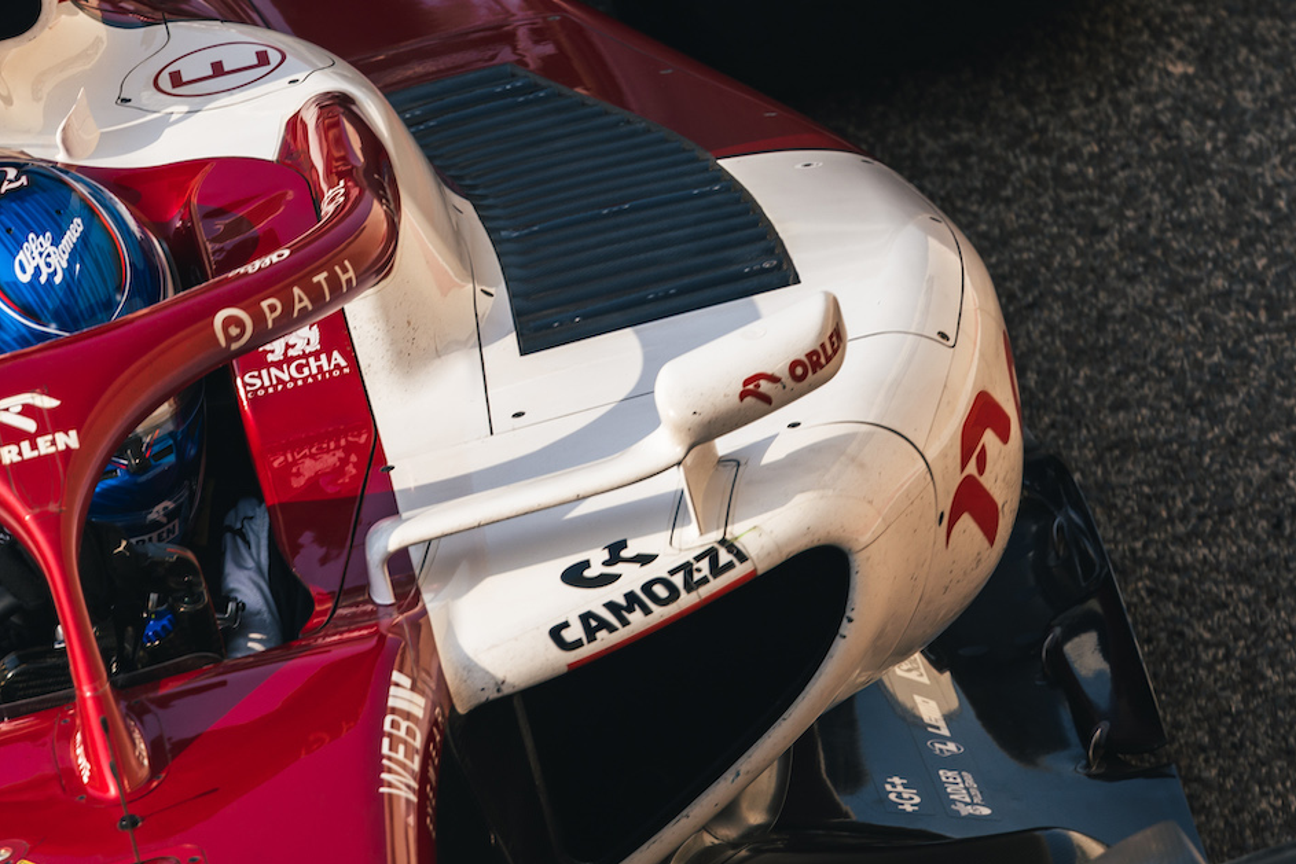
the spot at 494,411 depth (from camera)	2.04 meters
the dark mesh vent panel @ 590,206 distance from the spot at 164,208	0.36 meters
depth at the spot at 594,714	2.05 meters
